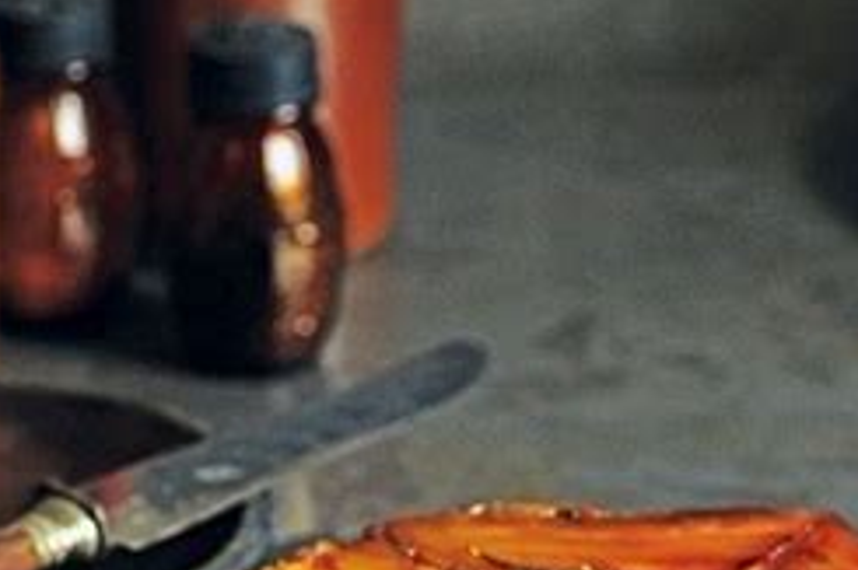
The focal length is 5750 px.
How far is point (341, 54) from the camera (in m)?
1.545
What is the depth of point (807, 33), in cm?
179.5
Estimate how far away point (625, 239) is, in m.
1.639
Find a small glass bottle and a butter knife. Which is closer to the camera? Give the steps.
Small glass bottle: at (253, 204), depth ≈ 146.6 cm
Butter knife: at (47, 536), depth ≈ 123.2 cm
Comparison: 123.2 < 146.6
Answer: butter knife
